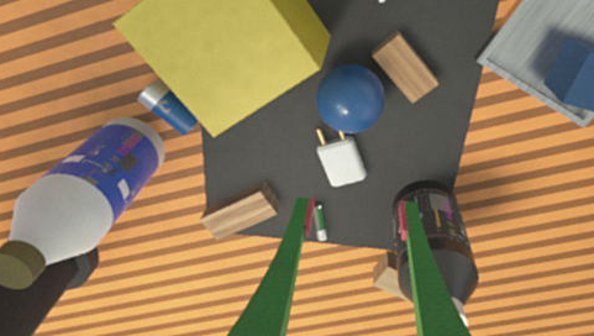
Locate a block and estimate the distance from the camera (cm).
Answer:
(404, 67), 34.9 cm

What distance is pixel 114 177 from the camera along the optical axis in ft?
1.22

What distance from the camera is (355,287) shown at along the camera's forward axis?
50.9 centimetres

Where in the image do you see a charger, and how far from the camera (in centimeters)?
[341, 159], 40.6 centimeters

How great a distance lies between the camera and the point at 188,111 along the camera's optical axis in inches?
15.62

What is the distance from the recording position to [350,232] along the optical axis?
468 millimetres

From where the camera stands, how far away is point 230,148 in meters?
0.43

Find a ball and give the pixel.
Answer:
(350, 98)

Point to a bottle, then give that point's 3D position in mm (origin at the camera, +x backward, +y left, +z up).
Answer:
(440,239), at (-349, -115, -56)

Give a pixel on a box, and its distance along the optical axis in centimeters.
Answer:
(227,31), 28.5 centimeters

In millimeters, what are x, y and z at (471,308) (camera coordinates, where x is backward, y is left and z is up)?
(-502, -201, -160)

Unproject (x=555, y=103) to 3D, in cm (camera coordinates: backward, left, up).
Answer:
(-34.8, -21.9, 5.5)

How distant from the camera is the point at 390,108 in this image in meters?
0.39

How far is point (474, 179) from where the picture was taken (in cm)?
41.3

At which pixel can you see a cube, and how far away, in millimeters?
(592, 77), 300 millimeters

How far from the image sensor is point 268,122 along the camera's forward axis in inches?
16.24
